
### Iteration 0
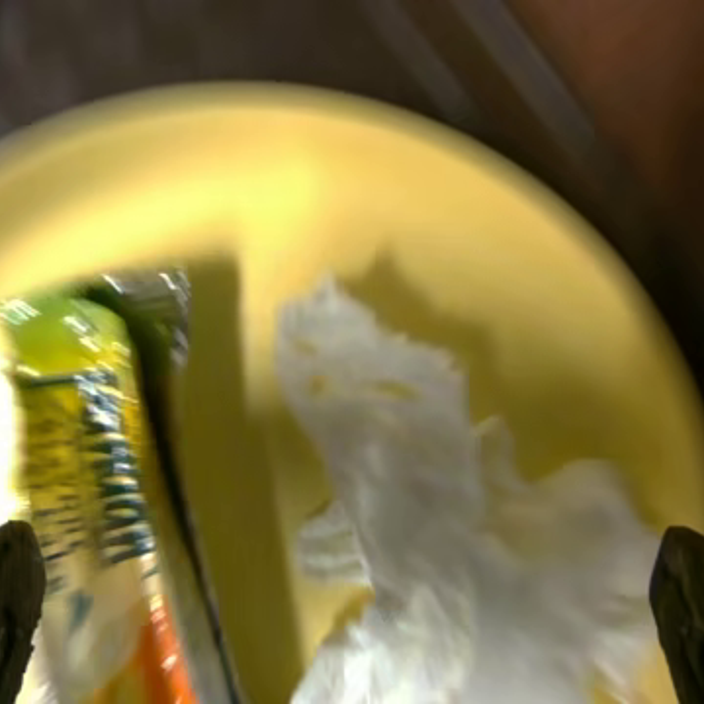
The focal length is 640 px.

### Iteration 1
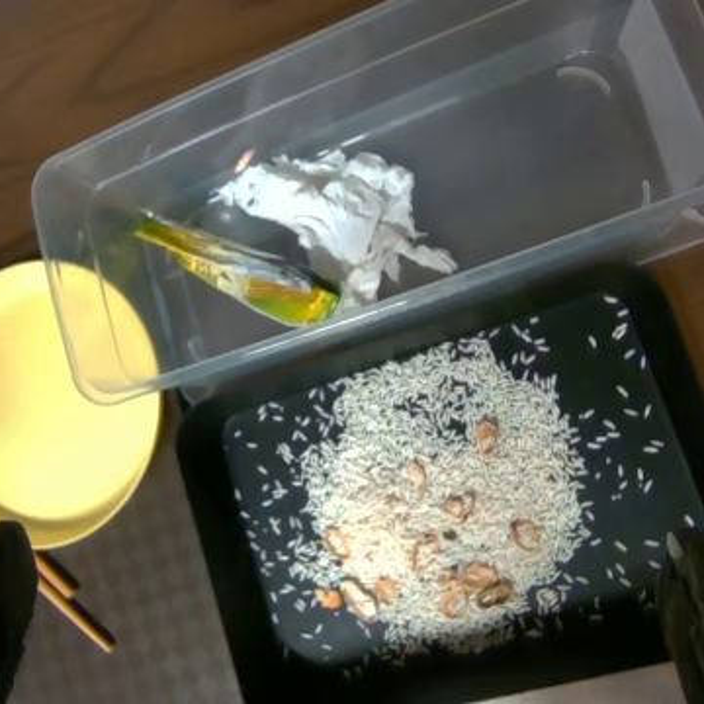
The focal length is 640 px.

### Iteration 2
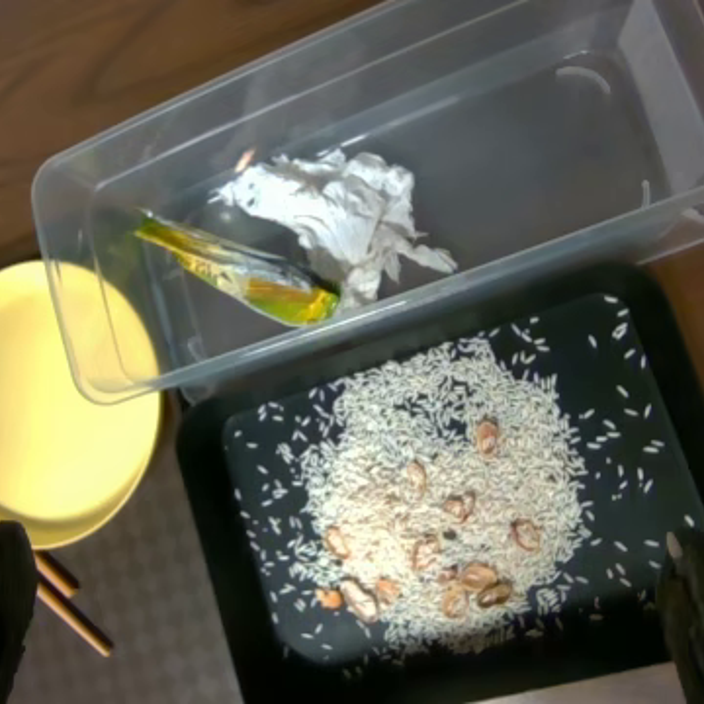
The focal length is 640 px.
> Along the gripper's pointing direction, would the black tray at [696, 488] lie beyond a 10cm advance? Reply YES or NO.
YES
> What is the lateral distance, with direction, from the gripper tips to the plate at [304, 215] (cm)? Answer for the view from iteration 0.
0.7 to the left
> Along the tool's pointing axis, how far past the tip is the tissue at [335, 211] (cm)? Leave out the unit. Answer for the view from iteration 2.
28.8
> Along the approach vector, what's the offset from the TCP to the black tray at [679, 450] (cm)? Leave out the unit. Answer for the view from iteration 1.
20.6
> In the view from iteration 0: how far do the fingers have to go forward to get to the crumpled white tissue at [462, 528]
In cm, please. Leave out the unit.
3.1
